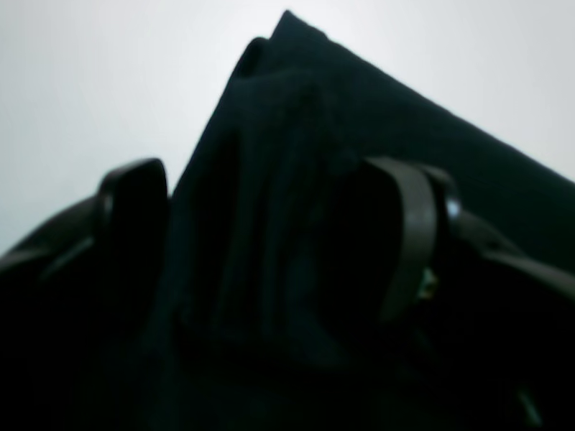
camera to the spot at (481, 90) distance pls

16.1 centimeters

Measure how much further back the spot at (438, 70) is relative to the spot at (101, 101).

2.5 centimeters

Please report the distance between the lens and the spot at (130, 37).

13.6 centimeters

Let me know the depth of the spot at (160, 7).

13.9 centimeters

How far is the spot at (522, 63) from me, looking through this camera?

16.5 centimeters

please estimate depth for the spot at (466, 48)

16.1 centimeters

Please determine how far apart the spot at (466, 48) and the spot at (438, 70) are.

1.6 centimeters

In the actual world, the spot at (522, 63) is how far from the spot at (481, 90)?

2.3 centimeters

